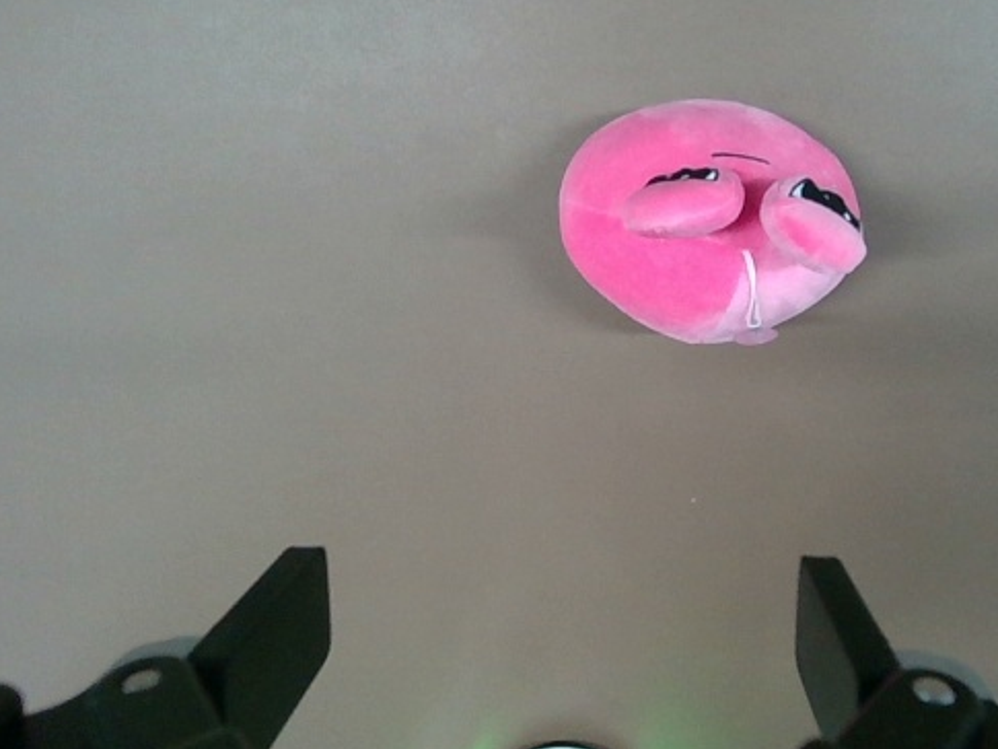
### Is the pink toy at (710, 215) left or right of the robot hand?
right

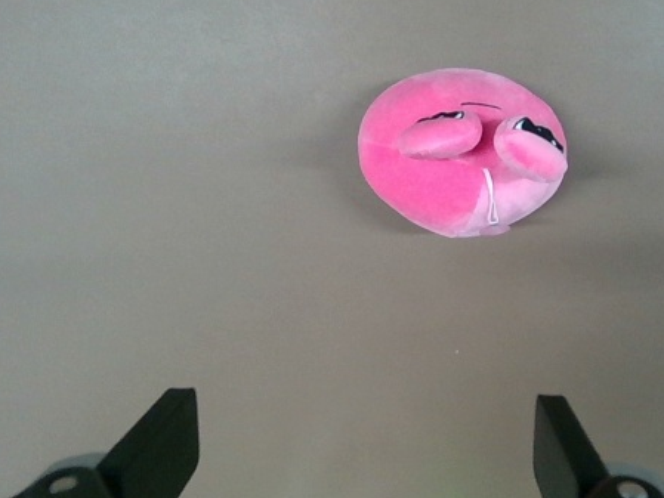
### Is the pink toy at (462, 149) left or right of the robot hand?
right

